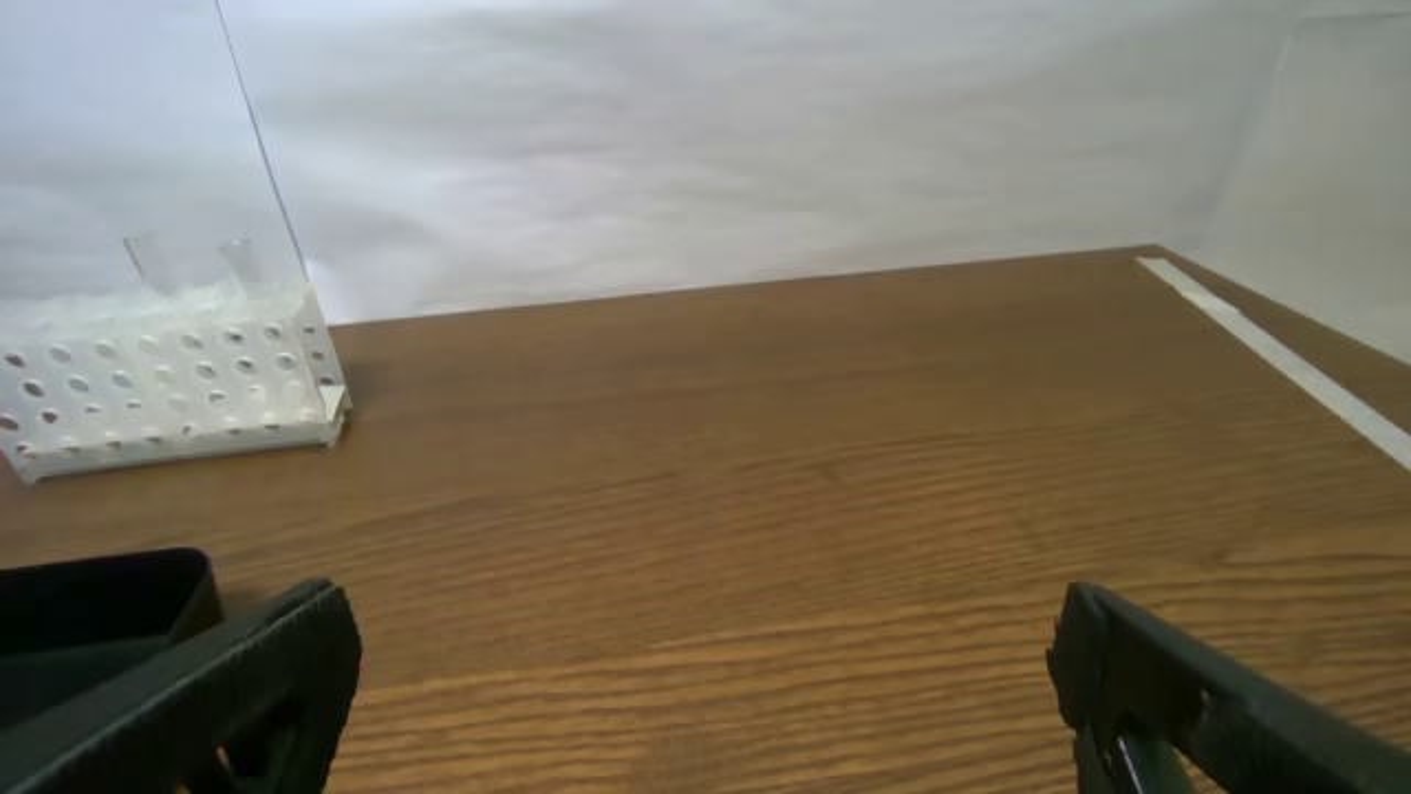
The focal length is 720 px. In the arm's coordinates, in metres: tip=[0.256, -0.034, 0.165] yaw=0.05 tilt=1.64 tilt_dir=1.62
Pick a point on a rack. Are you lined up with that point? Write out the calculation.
Rack: pixel (166, 384)
Where the gripper would land if it went straight down: below the picture
Offset right in the picture ≈ -0.338 m
Offset up in the picture ≈ 0.273 m
Picture right, in the arm's axes = (cos(yaw), sin(yaw)) = (cos(0.05), sin(0.05)) = (0.999, 0.050)
Picture up, in the arm's axes = (-sin(yaw), cos(yaw)) = (-0.050, 0.999)
Move = offset right * picture right + offset up * picture up = -0.338 * (0.999, 0.050) + 0.273 * (-0.050, 0.999) = (-0.351, 0.256) m
New position = tip + move = (0.256, -0.034) + (-0.351, 0.256) = (-0.095, 0.222) m
Distance to move = sqrt((-0.351)^2 + 0.256^2) = 0.434 m
Lined up (within 0.02 m)? 0.434 >= 0.02, so no
